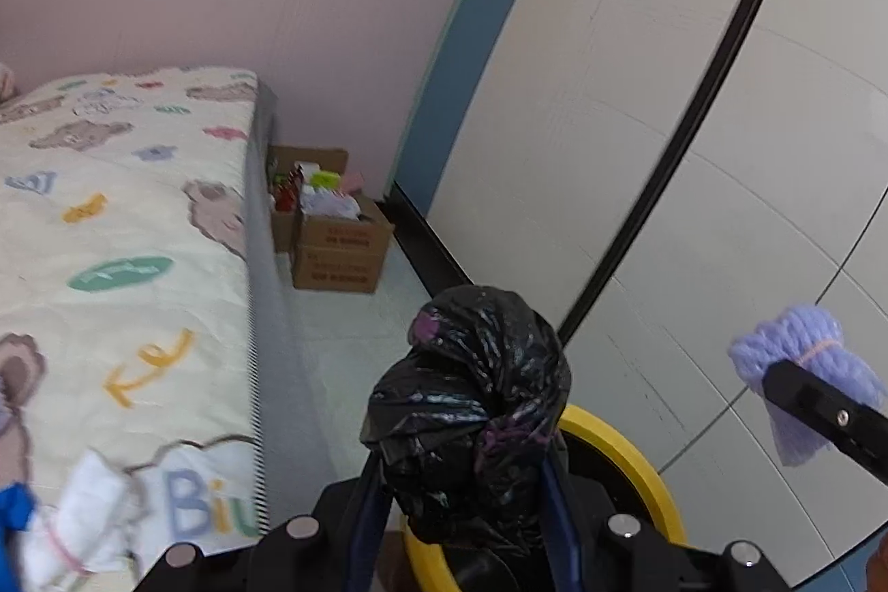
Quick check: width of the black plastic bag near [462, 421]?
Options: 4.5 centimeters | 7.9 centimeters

4.5 centimeters

